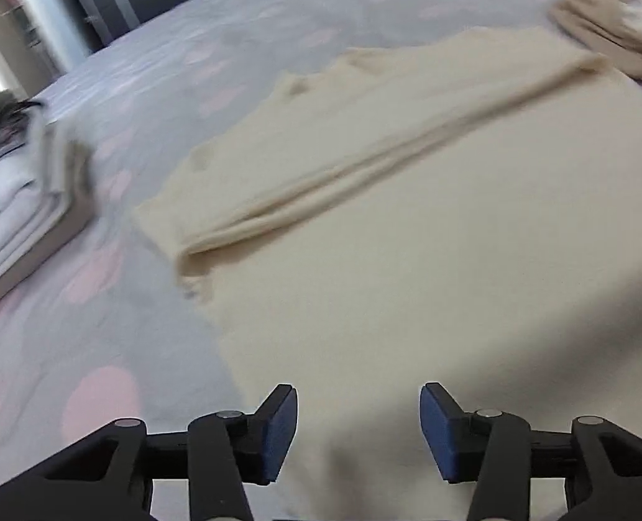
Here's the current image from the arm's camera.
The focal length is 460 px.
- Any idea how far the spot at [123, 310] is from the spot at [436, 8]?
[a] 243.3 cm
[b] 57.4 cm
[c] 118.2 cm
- b
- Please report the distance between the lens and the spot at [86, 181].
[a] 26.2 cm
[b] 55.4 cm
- b
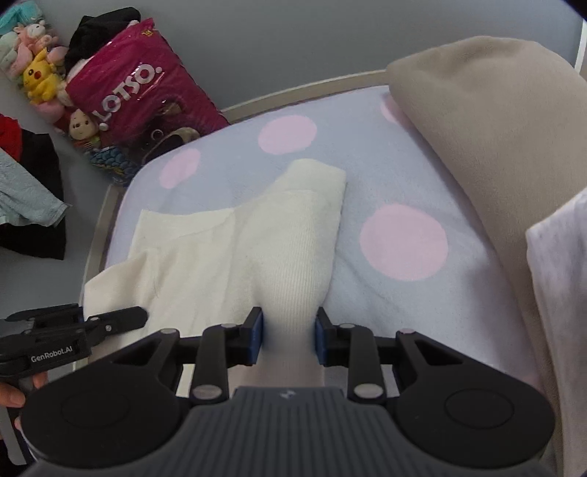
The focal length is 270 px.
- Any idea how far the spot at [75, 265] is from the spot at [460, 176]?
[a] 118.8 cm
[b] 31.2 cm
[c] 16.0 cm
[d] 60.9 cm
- a
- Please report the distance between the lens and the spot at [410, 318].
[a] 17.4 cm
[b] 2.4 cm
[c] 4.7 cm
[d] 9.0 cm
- a
